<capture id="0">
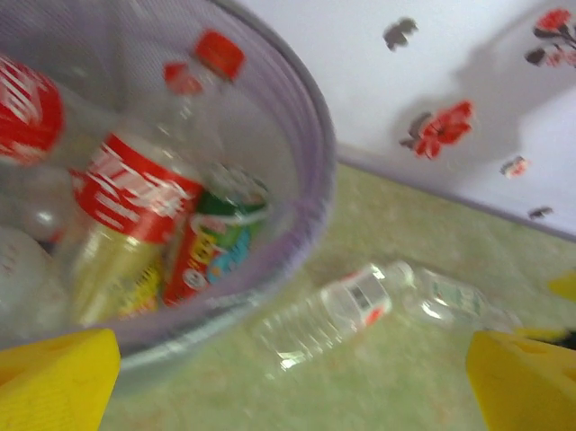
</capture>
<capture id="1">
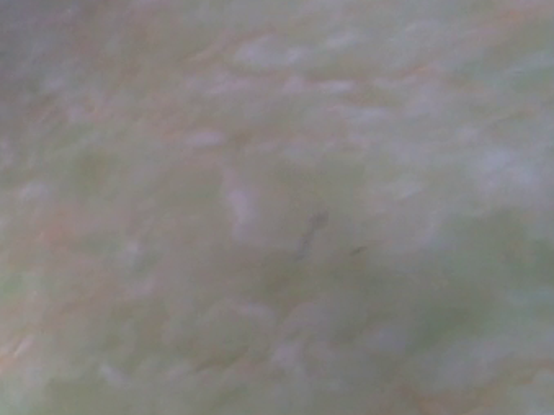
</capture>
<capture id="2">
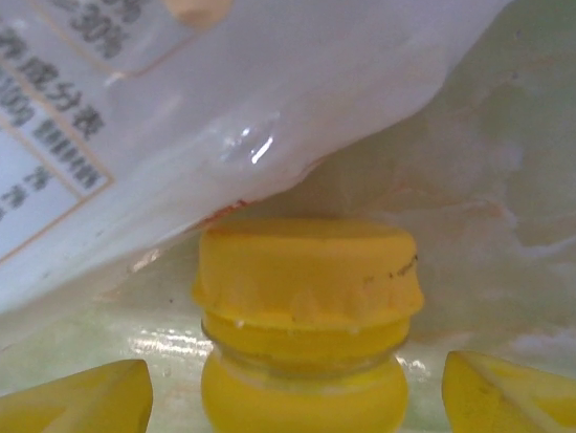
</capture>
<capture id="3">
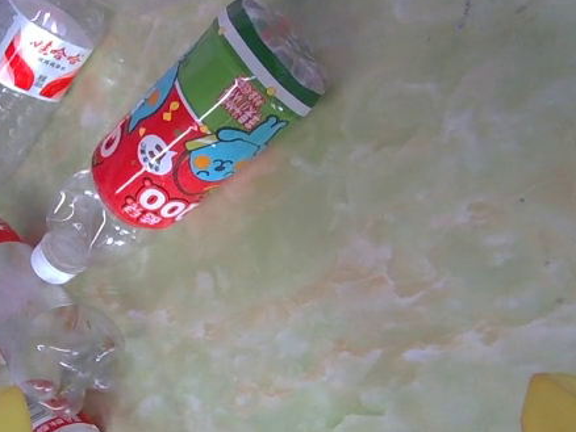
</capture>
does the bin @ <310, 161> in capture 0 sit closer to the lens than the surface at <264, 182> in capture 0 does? Yes
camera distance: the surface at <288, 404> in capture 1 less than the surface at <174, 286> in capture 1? Yes
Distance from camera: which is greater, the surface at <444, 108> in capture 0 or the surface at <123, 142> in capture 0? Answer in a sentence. I think the surface at <444, 108> in capture 0.
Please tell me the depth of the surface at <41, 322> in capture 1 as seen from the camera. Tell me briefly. About 293 mm from the camera.
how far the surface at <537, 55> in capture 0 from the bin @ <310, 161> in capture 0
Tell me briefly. About 423 mm, straight-line.
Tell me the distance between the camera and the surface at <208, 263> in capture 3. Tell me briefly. About 292 mm.
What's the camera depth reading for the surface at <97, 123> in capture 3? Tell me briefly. Depth: 357 mm.
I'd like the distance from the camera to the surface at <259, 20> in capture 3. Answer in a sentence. Its depth is about 224 mm.
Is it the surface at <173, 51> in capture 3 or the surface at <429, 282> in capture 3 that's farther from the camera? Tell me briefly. The surface at <173, 51> in capture 3, by depth.
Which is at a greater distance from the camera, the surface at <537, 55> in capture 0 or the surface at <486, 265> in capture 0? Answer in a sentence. The surface at <486, 265> in capture 0 is more distant.
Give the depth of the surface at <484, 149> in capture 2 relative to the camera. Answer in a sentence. The depth is 92 mm.
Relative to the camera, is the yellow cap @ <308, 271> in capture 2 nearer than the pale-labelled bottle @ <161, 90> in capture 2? No
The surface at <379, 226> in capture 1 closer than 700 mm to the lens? Yes
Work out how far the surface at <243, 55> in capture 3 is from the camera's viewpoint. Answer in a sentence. Its depth is about 216 mm.
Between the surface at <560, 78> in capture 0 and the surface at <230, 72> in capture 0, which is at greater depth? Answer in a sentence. The surface at <560, 78> in capture 0 sits farther back.
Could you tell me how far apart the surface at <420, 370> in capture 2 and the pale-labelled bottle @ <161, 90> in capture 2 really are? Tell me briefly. About 96 mm.
